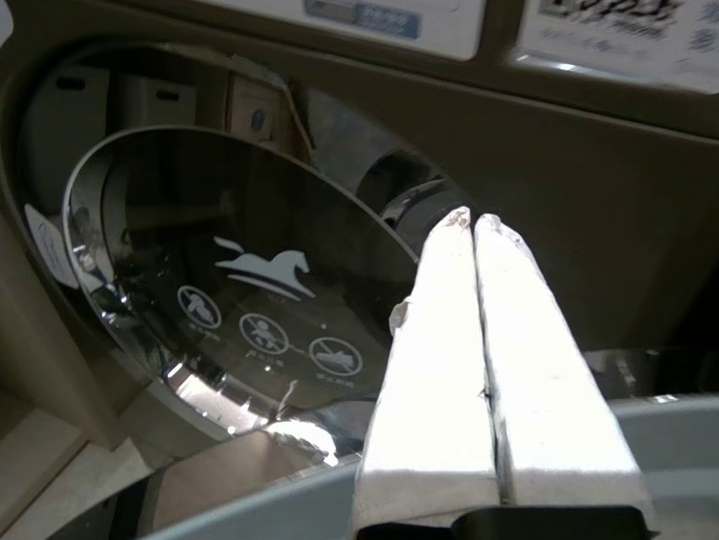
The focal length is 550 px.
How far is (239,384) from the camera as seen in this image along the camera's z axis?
650 mm

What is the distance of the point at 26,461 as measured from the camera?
105.3 centimetres

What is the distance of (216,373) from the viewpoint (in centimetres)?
65.6

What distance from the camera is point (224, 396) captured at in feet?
2.184
